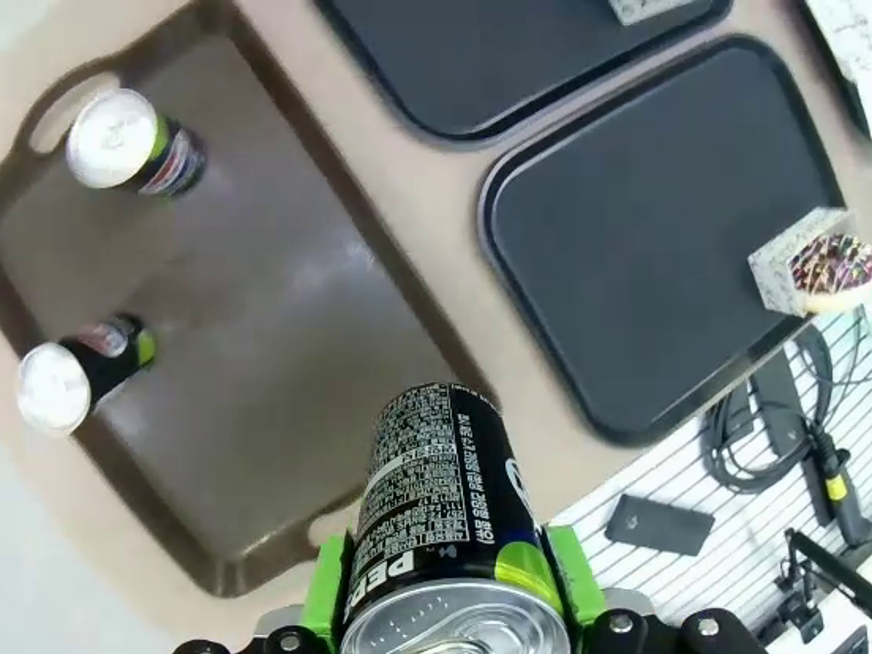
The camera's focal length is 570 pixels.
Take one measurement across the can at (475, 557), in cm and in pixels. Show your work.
Actual size ~ 4.4 cm
Endpoints: (353, 557), (545, 557)
Size in the image = 545 - 353 = 192 px
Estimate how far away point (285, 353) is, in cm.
40.8
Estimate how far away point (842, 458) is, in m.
0.661
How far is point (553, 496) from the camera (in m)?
0.471
